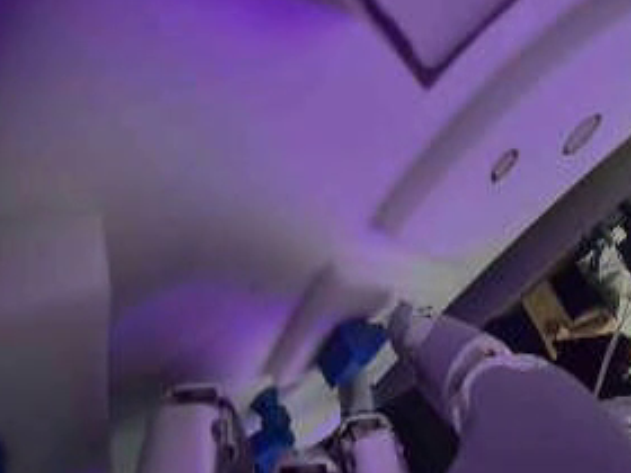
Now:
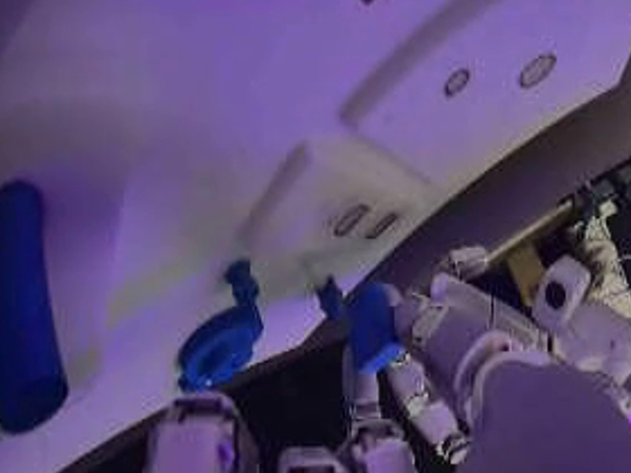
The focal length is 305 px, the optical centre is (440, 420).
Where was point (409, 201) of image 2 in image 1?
[440, 288]
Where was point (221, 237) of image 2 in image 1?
[243, 374]
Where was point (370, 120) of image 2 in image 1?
[409, 224]
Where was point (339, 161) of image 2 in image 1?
[372, 271]
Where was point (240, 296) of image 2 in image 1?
[269, 421]
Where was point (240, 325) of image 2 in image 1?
[271, 446]
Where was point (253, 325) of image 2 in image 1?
[285, 442]
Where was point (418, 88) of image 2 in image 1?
[462, 179]
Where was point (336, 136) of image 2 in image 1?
[368, 245]
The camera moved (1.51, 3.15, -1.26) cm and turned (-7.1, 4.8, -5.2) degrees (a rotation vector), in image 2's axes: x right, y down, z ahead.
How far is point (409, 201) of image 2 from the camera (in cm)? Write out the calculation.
In image 1: (440, 288)
Lens distortion: too large to triangulate
Estimated depth ≈ 18.8 cm
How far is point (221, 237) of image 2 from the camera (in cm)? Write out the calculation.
In image 1: (243, 374)
Lens distortion: too large to triangulate
Estimated depth ≈ 10.5 cm
